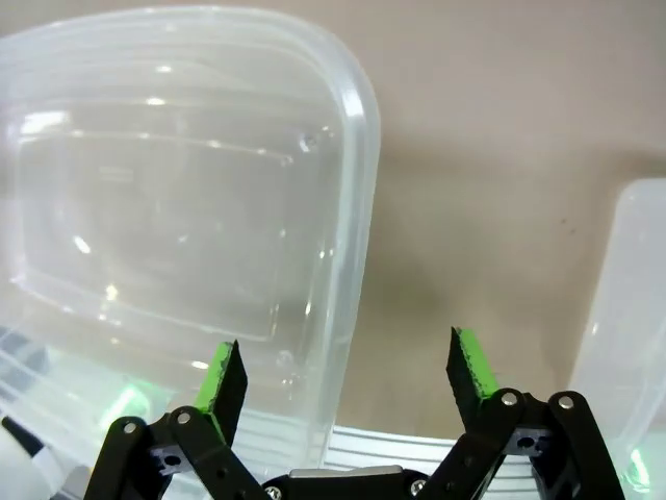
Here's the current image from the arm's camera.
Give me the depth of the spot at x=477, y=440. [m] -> 0.081
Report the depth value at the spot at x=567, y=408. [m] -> 0.085
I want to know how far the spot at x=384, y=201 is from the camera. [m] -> 0.187
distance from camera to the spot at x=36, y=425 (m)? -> 0.291
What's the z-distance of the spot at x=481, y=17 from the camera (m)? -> 0.150
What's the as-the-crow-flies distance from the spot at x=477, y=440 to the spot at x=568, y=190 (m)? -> 0.146
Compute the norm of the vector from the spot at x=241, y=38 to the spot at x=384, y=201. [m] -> 0.114
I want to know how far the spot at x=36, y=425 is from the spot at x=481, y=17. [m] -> 0.515
